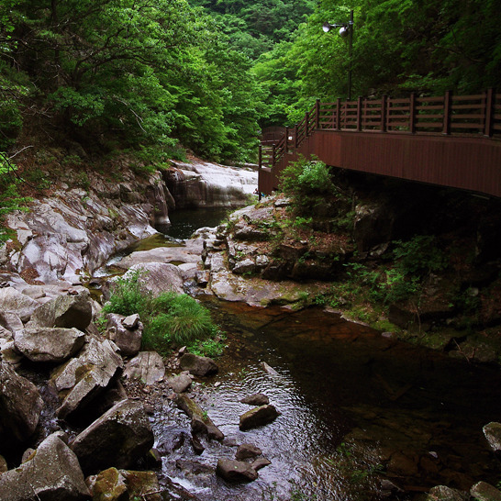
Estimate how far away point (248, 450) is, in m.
5.635
